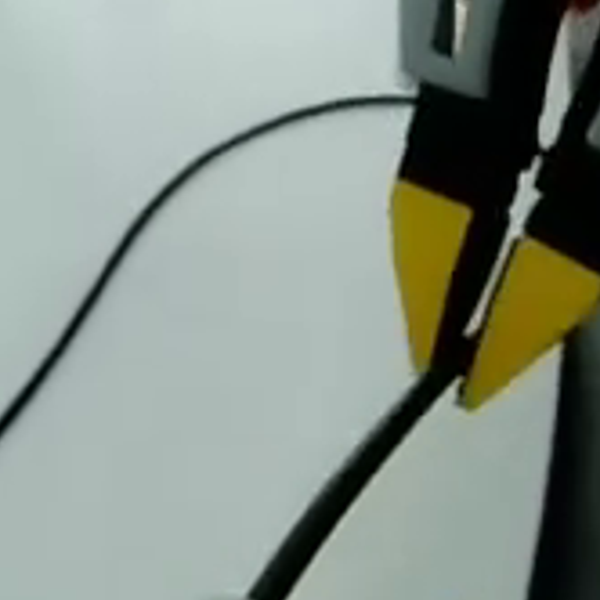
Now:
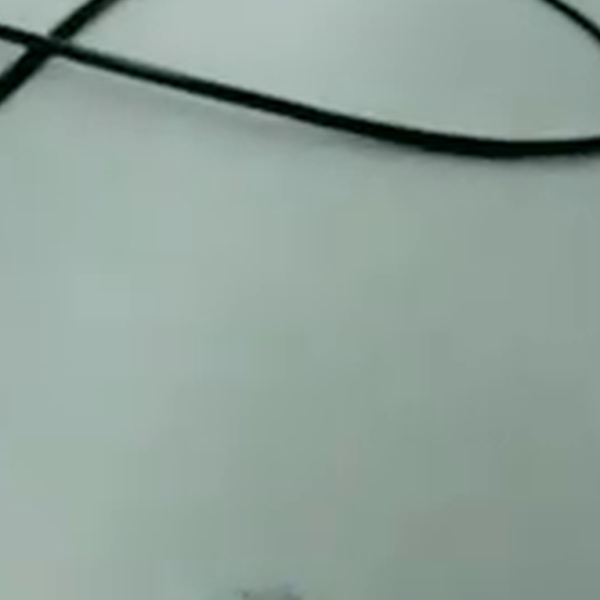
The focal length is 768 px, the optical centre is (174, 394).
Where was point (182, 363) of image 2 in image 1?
[165, 429]
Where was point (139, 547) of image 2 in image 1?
[148, 518]
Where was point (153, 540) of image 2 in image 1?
[154, 514]
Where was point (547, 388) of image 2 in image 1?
[366, 390]
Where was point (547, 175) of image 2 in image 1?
hidden
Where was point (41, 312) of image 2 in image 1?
[99, 421]
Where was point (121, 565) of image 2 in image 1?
[141, 527]
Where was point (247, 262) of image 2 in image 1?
[197, 367]
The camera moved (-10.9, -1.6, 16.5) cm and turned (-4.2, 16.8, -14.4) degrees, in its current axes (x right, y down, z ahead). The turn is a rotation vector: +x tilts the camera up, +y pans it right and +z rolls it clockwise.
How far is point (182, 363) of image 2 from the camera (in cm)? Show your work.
In image 1: (165, 429)
Lens distortion: small
Corrected for the turn = (165, 429) rotated by (4.2, -16.8, 14.4) degrees = (-67, 340)
Shift in x = -67 - 182 = -249 px
Pixels from centre = -67 - 174 = -241 px
Depth = (focal length * move right - pixels from centre * move ahead) / shift = (768 * (-10.9) - (-241) * 16.5) / (-249) = (-8371.2 - (-3976.5)) / (-249) = -4394.7 / (-249) = 17.6 cm
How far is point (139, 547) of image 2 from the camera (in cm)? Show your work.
In image 1: (148, 518)
Lens distortion: small
Corrected for the turn = (148, 518) rotated by (4.2, -16.8, 14.4) degrees = (-108, 427)
Shift in x = -108 - 139 = -247 px
Pixels from centre = -108 - 174 = -282 px
Depth = (focal length * move right - pixels from centre * move ahead) / shift = (768 * (-10.9) - (-282) * 16.5) / (-247) = (-8371.2 - (-4653)) / (-247) = -3718.2 / (-247) = 15.1 cm
